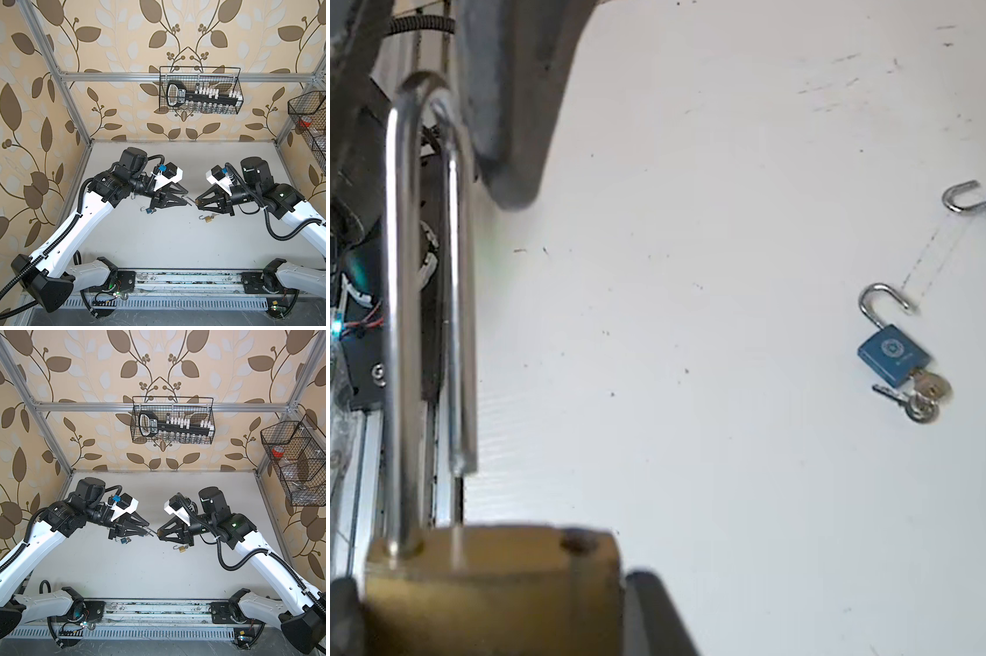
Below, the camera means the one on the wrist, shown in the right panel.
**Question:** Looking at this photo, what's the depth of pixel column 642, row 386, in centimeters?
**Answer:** 47.3 cm or so.

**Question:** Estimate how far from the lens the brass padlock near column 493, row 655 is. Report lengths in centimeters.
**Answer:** It's 9.2 cm away.

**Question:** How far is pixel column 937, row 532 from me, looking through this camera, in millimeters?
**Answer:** 415 mm from the camera.

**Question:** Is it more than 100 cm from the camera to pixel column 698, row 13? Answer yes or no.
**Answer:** No

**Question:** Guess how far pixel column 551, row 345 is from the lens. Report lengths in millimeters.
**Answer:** Depth: 497 mm.

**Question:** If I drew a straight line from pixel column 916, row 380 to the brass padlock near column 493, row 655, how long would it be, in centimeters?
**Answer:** approx 38.5 cm

